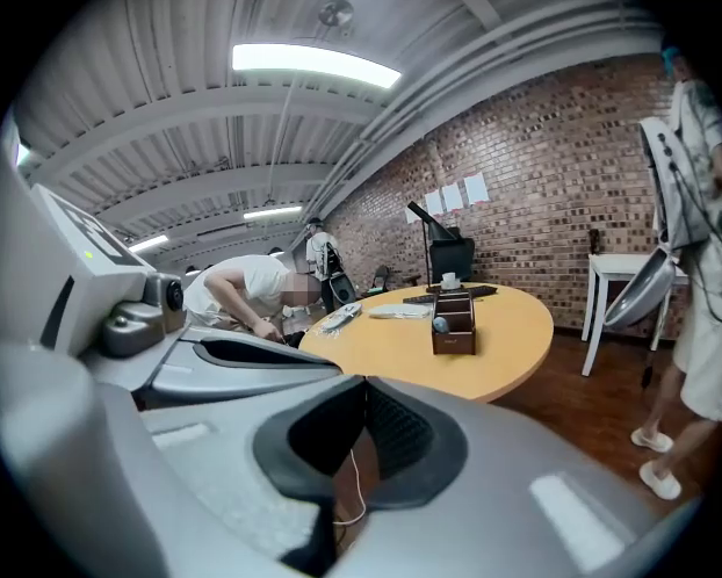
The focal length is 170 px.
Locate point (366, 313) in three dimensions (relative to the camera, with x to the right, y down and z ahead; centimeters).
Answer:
(2.5, 12.3, 85.5)

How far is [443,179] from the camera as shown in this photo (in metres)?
1.736

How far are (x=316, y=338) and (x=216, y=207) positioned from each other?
4.535 meters

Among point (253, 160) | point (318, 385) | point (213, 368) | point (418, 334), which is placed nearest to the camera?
point (213, 368)

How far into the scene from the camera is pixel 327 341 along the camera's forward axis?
25.18 inches

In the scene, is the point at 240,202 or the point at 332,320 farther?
the point at 240,202

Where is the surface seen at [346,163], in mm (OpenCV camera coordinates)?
(-252, -2093, 2542)

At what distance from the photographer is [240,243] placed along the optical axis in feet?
15.472

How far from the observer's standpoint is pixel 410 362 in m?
0.403

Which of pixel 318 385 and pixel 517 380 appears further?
pixel 517 380

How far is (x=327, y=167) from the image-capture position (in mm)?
3002

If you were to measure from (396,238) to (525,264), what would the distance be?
1815 mm

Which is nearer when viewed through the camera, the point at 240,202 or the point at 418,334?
the point at 418,334

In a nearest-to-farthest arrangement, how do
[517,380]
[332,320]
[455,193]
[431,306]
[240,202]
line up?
[517,380] < [431,306] < [332,320] < [455,193] < [240,202]

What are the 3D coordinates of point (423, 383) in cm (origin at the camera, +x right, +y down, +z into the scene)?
(12.6, 19.5, 32.2)

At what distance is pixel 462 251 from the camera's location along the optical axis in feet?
4.919

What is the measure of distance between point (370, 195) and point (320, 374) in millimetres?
3243

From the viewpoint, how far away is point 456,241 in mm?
1532

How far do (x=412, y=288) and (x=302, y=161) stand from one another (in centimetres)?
316.6

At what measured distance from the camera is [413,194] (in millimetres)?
2151

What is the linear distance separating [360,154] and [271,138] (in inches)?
52.80

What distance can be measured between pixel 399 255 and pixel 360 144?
176.8cm

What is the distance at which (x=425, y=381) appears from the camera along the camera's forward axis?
1.069ft
